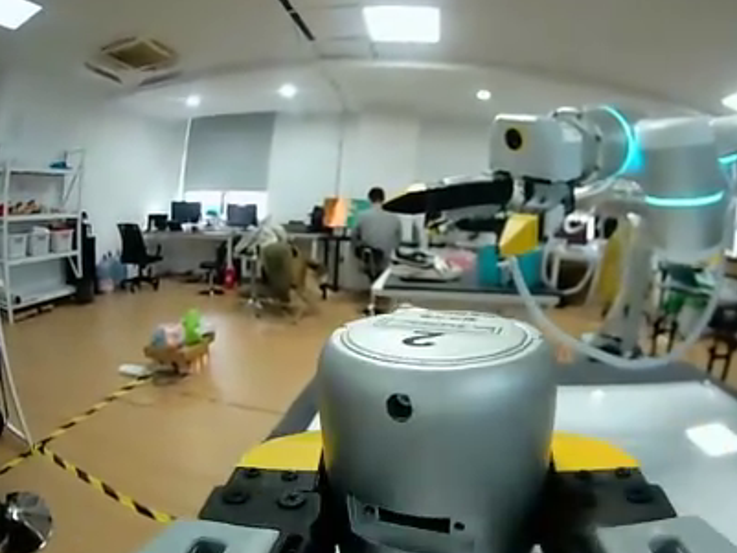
direct distance the surface at (502, 10)–the surface at (324, 326)	10.1 ft
depth at the surface at (324, 326)	11.7 ft
the surface at (453, 333) / the surface at (414, 274) distance	4.9 ft
lens-to-surface at (502, 10) distance	7.5 ft
lens-to-surface at (414, 274) distance	5.2 ft
the surface at (309, 136) distance from viewpoint	15.9 ft
the surface at (217, 416) distance from viewpoint	6.0 ft
the surface at (418, 127) depth estimate	15.4 ft
